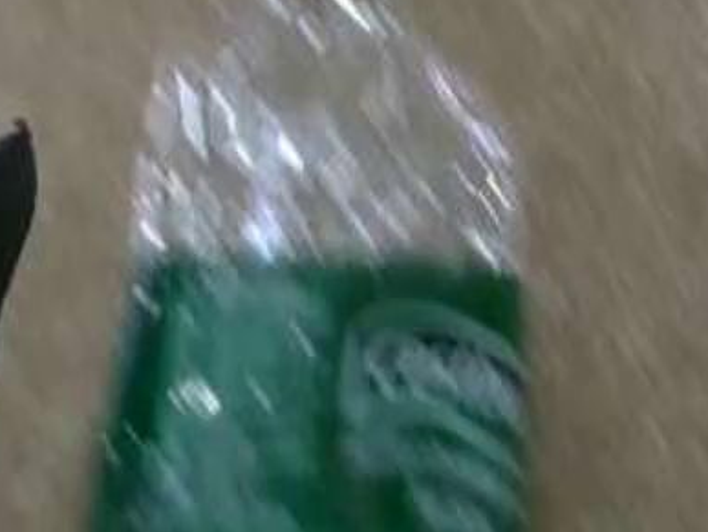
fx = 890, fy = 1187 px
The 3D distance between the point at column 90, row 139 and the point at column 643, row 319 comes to 13 centimetres.
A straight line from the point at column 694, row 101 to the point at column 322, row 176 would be 9 centimetres long.
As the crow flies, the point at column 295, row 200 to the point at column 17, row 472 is 7 centimetres.
